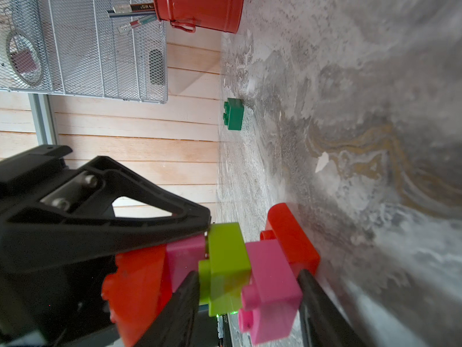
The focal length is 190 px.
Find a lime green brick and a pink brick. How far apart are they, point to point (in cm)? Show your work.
Lime green brick: pixel (224, 271), depth ≈ 8.8 cm
Pink brick: pixel (272, 295), depth ≈ 8.2 cm
Offset across the image ≈ 2.2 cm
Depth offset = 8.8 − 8.2 = 0.6 cm
Distance = √(offset across the image² + depth offset²) = √(2.2² + 0.6²) = 2.3 cm
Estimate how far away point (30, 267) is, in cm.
7.9
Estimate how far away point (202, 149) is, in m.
0.618
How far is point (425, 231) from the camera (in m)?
0.056
